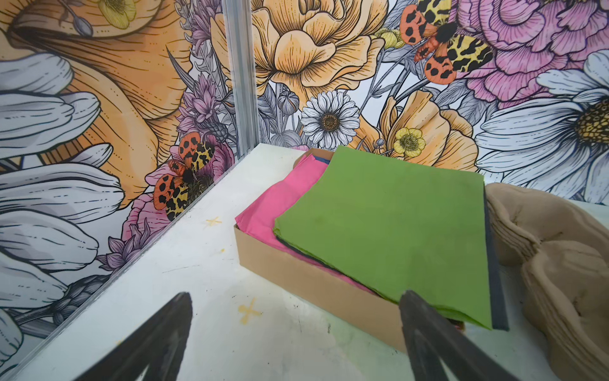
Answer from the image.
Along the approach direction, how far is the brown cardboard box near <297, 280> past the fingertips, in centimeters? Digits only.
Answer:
8.5
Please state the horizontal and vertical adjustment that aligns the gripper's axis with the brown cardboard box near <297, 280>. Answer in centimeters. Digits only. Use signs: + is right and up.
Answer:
0.2, -8.4
